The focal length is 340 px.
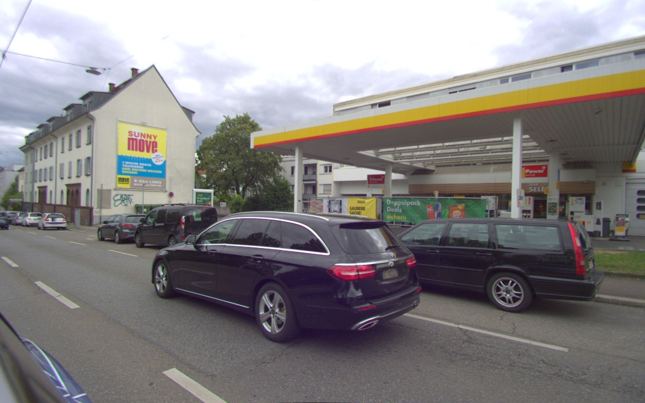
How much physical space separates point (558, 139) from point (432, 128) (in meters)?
6.58

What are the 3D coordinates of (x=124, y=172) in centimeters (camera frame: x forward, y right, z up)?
(3416, -1967, 276)

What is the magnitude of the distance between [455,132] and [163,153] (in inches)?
1264

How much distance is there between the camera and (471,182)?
1074 inches

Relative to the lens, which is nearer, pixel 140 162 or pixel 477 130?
pixel 477 130

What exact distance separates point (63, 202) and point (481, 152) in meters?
44.8

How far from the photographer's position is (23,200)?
58.8 meters

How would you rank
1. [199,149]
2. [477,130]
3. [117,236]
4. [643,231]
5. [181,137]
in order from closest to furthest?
[477,130]
[117,236]
[643,231]
[181,137]
[199,149]

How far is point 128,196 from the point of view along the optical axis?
34.5 meters

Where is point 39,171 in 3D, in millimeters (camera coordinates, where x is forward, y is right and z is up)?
(49851, -41403, 4213)

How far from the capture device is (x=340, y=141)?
59.2 ft

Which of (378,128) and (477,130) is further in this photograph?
(477,130)

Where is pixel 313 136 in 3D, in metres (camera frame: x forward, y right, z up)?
(15.96, -0.19, 2.97)

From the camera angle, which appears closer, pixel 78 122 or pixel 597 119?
pixel 597 119

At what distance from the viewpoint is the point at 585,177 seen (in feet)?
73.8

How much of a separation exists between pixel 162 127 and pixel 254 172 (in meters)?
11.4

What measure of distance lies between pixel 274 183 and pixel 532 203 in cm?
3902

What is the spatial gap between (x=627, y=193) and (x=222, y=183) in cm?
3623

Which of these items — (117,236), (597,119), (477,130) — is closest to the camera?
(597,119)

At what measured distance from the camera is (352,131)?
14458 millimetres

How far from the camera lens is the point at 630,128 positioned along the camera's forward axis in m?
13.3

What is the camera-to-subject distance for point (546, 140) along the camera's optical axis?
1590cm

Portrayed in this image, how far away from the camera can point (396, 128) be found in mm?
14716
